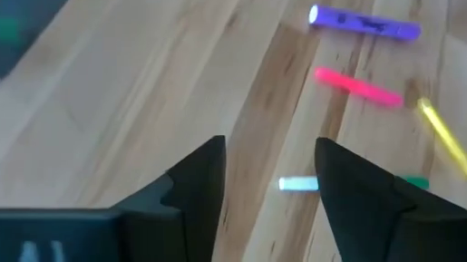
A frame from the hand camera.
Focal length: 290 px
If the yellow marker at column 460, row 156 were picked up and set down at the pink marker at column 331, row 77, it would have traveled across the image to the left.
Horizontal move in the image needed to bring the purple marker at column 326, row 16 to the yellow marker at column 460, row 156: right.
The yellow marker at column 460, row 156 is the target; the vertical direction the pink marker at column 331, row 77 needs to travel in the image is down.
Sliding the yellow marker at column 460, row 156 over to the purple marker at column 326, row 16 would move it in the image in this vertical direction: up.
